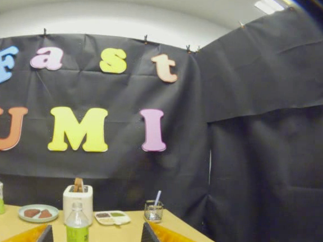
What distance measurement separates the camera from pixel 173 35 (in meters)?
1.498

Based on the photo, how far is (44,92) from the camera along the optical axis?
0.930 metres

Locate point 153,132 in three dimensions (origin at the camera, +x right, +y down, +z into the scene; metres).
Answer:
(-0.047, 0.082, 1.135)

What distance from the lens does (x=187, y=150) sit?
1207 millimetres

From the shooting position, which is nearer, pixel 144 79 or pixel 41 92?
pixel 41 92

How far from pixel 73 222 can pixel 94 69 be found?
107.1 centimetres

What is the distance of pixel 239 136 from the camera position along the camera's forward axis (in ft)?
3.484

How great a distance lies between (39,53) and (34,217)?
120.0cm

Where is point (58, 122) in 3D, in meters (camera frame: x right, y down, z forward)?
(-0.576, -0.006, 0.911)

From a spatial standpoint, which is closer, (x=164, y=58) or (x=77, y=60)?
(x=77, y=60)

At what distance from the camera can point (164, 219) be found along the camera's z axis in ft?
2.499

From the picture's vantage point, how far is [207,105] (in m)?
1.325

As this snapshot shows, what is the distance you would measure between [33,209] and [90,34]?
141.3 centimetres

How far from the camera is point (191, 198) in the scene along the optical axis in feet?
3.696

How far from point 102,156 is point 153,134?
1.160ft

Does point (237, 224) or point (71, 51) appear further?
point (71, 51)

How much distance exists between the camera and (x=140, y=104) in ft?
3.833

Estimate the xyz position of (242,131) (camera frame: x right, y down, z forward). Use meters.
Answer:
(0.517, 0.047, 1.043)

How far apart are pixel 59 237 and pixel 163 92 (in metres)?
1.145

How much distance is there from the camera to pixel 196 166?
1190 mm

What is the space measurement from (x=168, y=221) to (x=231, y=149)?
2.110ft
